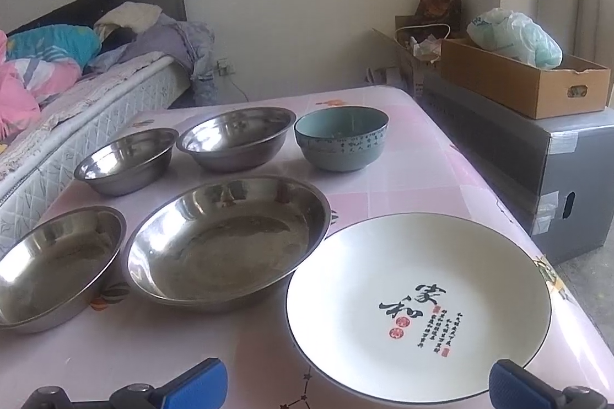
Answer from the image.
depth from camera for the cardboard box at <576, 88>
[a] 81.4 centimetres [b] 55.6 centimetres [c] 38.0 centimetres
a
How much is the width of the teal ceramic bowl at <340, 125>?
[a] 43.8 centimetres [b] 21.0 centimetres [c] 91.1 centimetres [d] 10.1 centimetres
d
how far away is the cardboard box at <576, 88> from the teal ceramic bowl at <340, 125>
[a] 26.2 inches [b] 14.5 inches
a
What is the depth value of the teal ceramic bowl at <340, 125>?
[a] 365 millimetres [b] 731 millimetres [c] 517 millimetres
c
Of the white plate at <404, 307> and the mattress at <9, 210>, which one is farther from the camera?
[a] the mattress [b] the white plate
a
